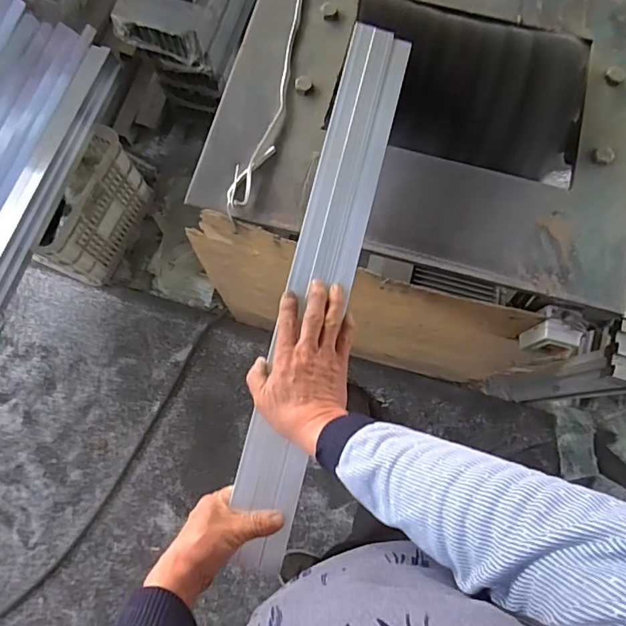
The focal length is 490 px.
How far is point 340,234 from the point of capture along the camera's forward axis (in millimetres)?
613

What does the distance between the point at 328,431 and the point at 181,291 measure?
41.83 inches

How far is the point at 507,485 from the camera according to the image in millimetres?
360

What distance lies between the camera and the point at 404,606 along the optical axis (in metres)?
0.292

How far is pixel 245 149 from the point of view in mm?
701

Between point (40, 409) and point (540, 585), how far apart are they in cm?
144.9

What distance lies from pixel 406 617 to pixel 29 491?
1.389 m

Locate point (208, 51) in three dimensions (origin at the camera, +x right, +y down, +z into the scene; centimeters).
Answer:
(-27.0, -67.7, 126.7)

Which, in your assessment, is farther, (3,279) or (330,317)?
(3,279)

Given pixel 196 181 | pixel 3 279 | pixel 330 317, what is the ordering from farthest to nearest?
pixel 3 279, pixel 196 181, pixel 330 317

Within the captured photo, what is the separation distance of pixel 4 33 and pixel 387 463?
1447 mm

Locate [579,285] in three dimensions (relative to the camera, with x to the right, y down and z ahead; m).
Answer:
(0.363, -0.038, 0.668)

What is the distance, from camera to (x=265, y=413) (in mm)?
548

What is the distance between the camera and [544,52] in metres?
0.680

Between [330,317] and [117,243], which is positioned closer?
[330,317]

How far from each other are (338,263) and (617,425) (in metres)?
1.333

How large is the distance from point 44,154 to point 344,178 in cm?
93.6

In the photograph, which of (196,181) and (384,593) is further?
(196,181)

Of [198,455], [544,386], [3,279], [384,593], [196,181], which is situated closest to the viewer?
[384,593]

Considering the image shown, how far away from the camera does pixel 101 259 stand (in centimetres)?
142.0

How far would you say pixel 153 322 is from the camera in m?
1.468

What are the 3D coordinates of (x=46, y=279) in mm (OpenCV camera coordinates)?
(-809, -100, 1488)

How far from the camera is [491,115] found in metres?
0.687
